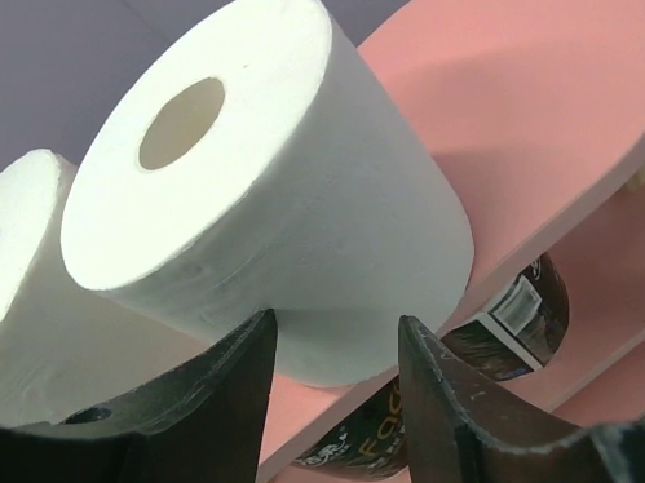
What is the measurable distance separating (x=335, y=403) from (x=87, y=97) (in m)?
0.35

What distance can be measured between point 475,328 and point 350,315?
12.1cm

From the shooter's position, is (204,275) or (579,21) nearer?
(204,275)

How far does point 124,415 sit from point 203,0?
1.391ft

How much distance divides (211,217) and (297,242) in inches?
0.97

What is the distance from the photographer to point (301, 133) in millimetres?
126

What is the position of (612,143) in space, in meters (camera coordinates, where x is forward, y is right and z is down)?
(0.181, 0.107, -0.036)

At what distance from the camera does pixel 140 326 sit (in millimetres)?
198

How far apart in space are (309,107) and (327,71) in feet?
0.04

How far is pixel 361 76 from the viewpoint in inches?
5.67

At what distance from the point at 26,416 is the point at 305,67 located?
0.16 meters

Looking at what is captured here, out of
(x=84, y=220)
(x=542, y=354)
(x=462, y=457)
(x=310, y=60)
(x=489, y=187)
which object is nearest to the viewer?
(x=462, y=457)

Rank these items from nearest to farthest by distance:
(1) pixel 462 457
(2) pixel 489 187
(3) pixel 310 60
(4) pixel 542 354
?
(1) pixel 462 457, (3) pixel 310 60, (2) pixel 489 187, (4) pixel 542 354

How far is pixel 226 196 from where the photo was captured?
127 millimetres

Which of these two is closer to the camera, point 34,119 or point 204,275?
point 204,275

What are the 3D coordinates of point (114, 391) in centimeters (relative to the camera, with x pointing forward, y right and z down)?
(19.7, -8.0, 5.8)

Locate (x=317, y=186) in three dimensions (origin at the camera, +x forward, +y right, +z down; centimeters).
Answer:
(13.4, -0.1, -1.4)

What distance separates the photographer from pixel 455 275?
182mm

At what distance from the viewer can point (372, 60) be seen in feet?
0.97

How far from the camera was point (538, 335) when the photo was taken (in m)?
0.29

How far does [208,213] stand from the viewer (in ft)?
0.42

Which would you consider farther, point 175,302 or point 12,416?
point 12,416

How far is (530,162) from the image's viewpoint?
198 millimetres
